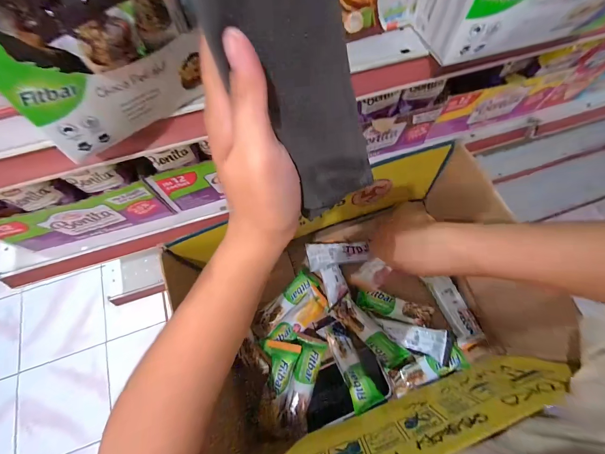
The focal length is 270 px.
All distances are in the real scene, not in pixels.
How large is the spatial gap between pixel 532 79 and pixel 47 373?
1558 mm

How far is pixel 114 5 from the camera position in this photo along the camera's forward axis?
0.147 meters

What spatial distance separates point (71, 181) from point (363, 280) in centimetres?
37.6

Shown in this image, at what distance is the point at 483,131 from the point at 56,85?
582mm

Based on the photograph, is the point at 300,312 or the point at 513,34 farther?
the point at 300,312

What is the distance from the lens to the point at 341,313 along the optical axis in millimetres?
425

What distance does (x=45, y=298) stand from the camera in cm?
105.8

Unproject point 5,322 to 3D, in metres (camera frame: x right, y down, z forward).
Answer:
(-1.178, 0.377, 1.076)

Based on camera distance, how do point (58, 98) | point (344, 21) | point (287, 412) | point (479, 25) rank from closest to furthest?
point (58, 98) < point (479, 25) < point (344, 21) < point (287, 412)

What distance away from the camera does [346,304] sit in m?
0.423

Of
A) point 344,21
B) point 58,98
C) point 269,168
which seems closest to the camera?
point 269,168

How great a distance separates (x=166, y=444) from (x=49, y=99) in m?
0.246

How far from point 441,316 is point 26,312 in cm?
141.6

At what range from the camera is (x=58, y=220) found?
34.8 centimetres

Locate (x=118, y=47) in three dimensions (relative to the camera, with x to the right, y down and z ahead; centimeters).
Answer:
(-10.8, -10.6, 15.9)

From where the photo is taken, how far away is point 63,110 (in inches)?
7.07

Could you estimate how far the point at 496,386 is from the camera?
0.303 metres

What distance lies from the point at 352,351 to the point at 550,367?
22.9 cm

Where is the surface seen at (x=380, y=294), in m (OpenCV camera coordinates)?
(0.127, 0.111, 0.445)

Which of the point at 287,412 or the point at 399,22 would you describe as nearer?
the point at 399,22

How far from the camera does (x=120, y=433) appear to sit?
205 millimetres

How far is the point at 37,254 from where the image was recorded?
38.8 centimetres

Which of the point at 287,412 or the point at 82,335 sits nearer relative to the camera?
the point at 287,412
